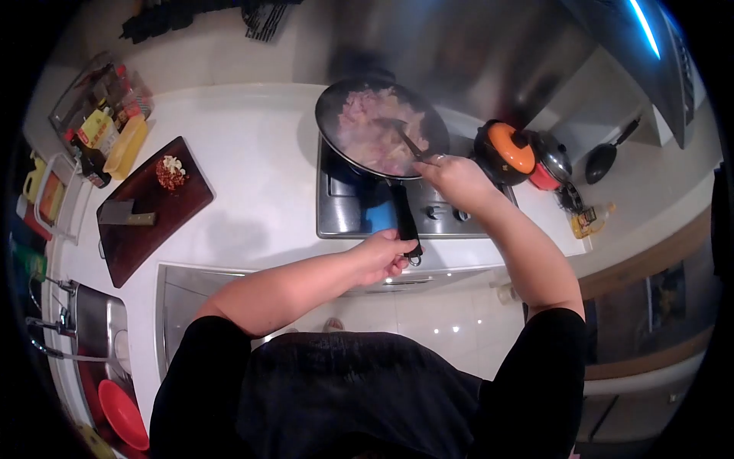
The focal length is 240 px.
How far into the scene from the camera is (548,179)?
0.805m

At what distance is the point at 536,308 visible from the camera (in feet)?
0.894

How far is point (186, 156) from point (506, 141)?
2.998 ft

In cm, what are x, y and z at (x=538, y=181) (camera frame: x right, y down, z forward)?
(77.0, -18.2, 86.8)

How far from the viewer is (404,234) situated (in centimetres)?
38.2

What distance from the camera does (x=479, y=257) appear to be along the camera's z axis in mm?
652

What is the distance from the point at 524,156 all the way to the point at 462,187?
48.5 centimetres

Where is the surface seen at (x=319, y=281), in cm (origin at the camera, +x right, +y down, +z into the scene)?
(-6.4, 7.6, 29.0)

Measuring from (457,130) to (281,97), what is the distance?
0.620 metres

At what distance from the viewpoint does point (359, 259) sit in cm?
30.8

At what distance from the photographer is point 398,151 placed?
56.9 cm

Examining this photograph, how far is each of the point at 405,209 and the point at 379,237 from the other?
98 millimetres

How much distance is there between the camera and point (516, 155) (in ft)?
1.915

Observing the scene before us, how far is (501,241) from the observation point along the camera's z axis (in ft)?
0.906

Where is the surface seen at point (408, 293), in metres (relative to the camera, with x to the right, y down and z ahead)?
(0.233, 0.441, 1.386)

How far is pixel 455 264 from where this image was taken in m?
0.589
